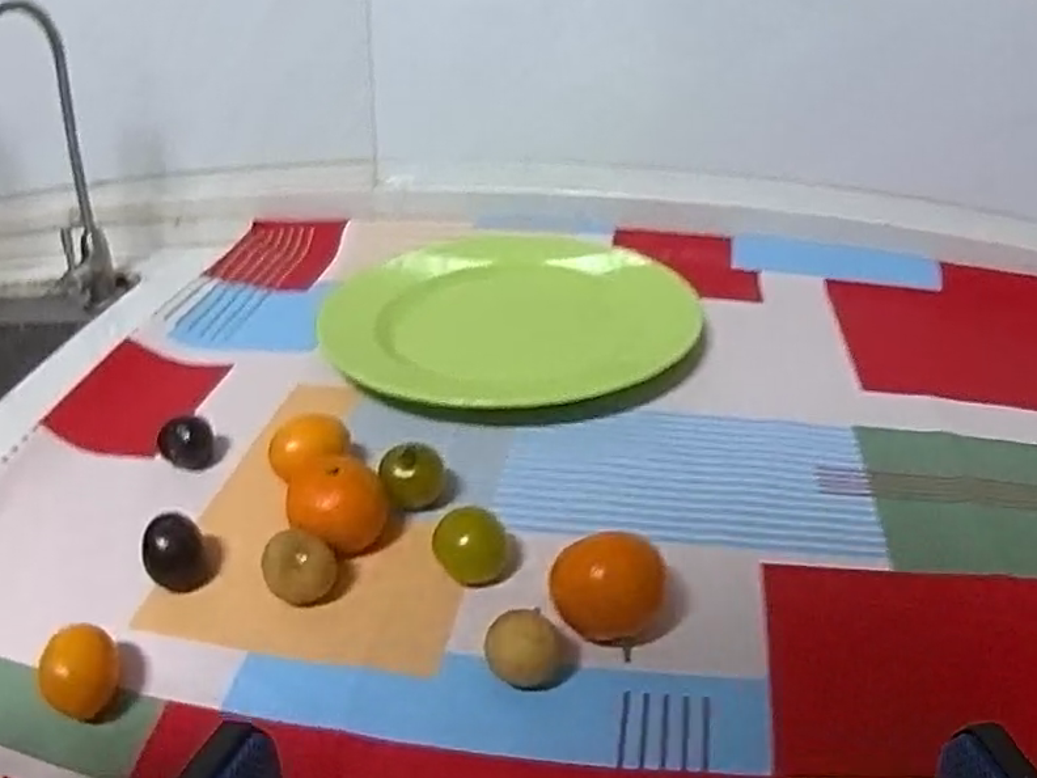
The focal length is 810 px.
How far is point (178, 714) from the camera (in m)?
0.238
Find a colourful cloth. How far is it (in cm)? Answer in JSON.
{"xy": [990, 675], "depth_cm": 26.8}
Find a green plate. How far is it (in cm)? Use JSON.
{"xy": [508, 330], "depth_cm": 45.6}
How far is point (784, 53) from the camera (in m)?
0.490
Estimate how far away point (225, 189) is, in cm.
57.0
